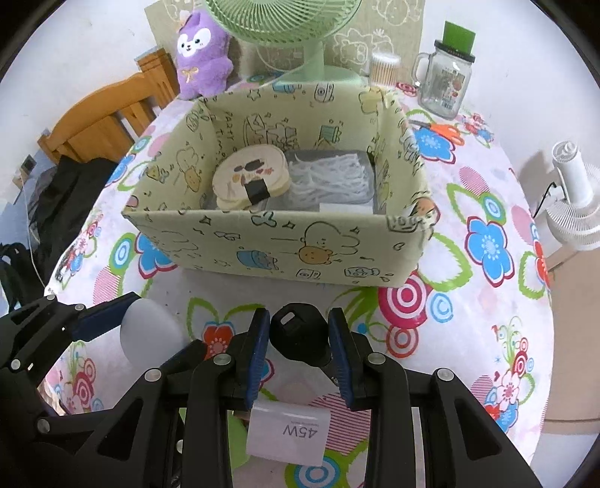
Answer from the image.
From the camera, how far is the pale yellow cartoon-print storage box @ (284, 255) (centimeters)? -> 13.9 centimeters
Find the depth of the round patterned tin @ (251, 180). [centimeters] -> 19.3 centimeters
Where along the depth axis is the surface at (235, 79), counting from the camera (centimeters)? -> 40.4 centimeters
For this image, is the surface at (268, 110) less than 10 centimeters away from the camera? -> No
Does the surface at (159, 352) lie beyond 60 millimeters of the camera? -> Yes
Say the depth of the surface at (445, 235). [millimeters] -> 203 millimeters
